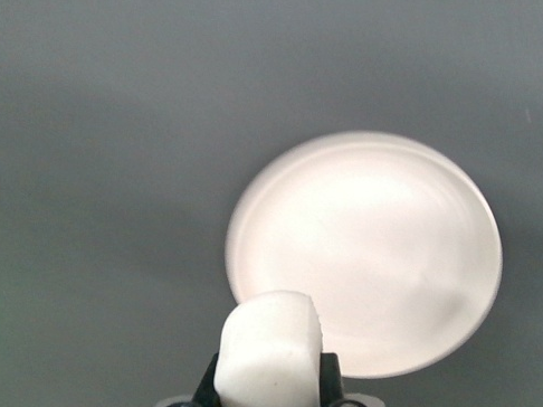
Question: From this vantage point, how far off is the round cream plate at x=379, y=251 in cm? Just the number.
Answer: 33.2

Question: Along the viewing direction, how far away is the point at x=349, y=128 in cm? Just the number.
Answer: 30.9

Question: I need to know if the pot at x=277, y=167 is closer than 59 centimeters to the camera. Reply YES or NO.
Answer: no pot in view

